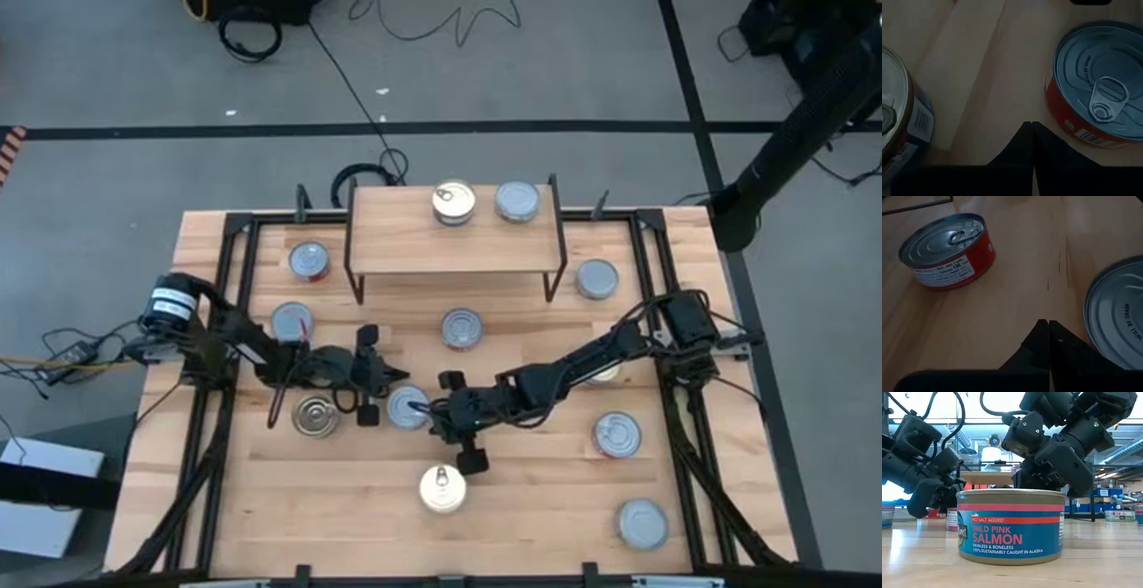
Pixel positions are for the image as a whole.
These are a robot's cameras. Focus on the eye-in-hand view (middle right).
Jaw opening for the red-sided can at (949, 251) (cm)? 7.2 centimetres.
Say the depth of the red-sided can at (949, 251). (in cm) 17.4 centimetres.
